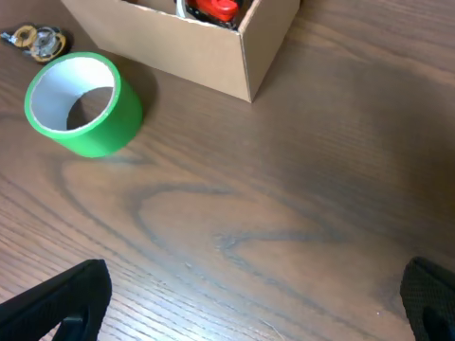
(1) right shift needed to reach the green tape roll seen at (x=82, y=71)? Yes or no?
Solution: no
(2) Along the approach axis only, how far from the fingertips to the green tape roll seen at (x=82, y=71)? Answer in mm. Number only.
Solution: 243
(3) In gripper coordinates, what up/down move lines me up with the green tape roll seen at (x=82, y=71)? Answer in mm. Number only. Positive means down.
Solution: -34
